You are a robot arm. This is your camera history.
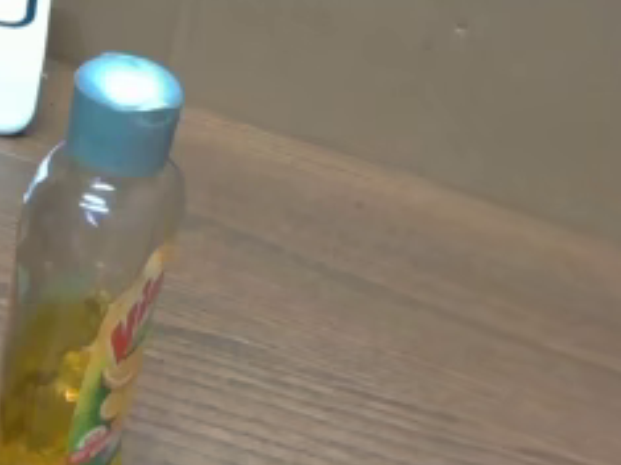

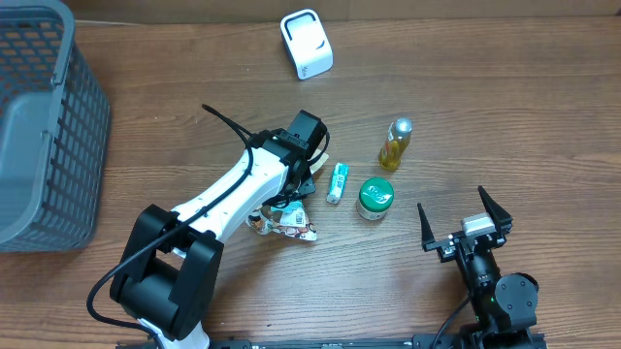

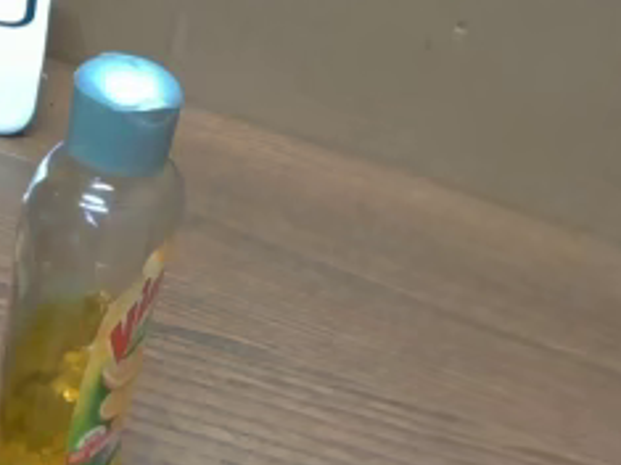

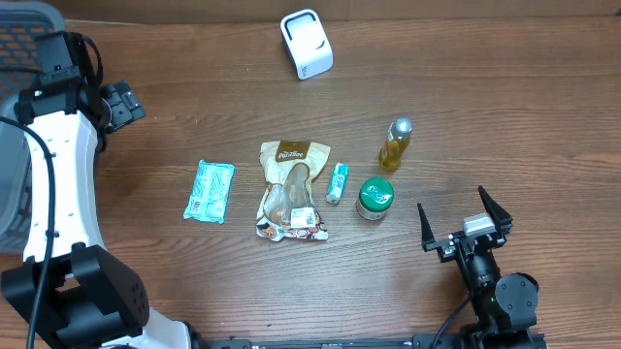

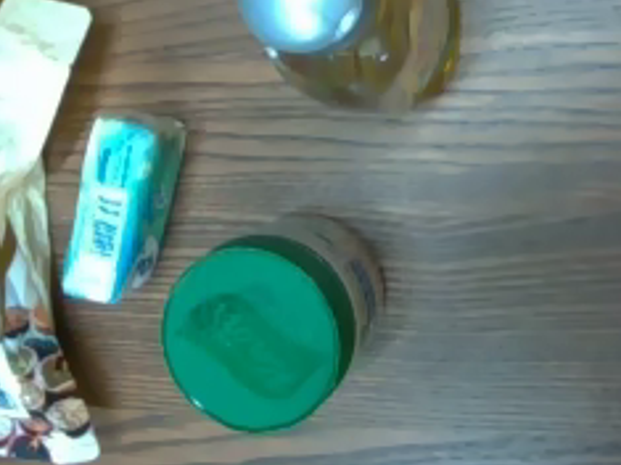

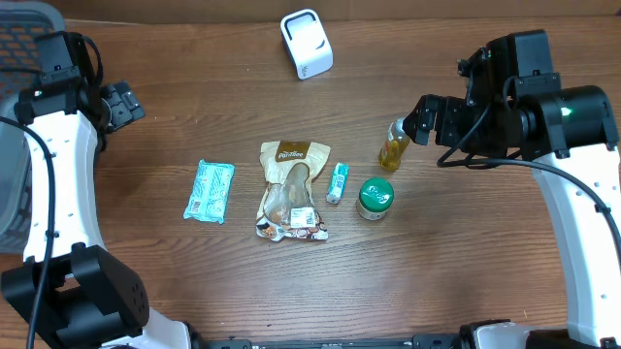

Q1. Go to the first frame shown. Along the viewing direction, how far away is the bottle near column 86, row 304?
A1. 24.4 cm

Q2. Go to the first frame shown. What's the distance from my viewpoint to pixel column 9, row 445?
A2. 27.2 cm

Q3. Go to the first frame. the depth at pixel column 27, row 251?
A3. 24.4 cm

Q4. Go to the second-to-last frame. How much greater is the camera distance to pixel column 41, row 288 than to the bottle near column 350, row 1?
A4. 19.6 cm

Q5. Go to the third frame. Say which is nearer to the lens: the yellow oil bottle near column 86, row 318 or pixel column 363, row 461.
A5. the yellow oil bottle near column 86, row 318

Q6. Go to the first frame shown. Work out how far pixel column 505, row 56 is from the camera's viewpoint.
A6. 59.6 cm

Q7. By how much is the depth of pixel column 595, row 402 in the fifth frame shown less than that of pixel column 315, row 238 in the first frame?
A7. 16.7 cm

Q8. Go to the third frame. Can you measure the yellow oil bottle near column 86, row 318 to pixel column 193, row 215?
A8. 25.8 cm

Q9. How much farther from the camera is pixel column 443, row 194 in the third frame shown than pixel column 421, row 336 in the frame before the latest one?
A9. 25.8 cm

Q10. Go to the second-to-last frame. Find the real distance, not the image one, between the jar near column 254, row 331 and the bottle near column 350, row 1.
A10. 13.8 cm

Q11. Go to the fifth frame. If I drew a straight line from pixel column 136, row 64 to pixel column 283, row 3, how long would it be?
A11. 20.3 cm

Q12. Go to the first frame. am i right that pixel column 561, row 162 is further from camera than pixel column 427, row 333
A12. yes

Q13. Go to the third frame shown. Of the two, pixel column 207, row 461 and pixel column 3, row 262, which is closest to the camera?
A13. pixel column 207, row 461

